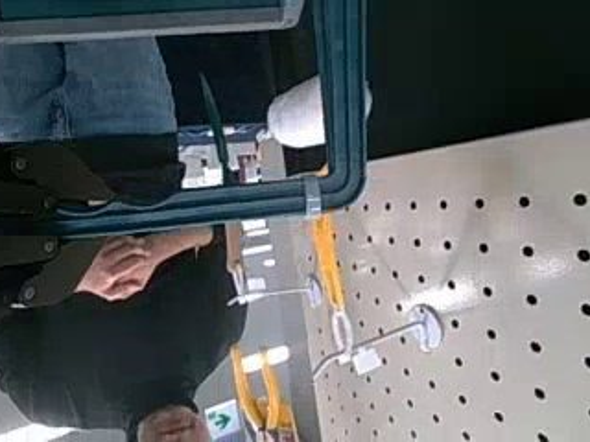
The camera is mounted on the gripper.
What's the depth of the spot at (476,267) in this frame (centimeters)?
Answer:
26.6 centimeters
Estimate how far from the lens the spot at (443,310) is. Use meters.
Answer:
0.297 meters
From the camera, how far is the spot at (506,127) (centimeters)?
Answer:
25.1 centimeters
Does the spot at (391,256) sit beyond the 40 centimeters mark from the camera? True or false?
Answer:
False
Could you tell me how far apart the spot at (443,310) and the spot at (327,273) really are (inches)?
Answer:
3.7 inches
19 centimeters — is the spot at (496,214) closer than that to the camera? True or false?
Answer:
False
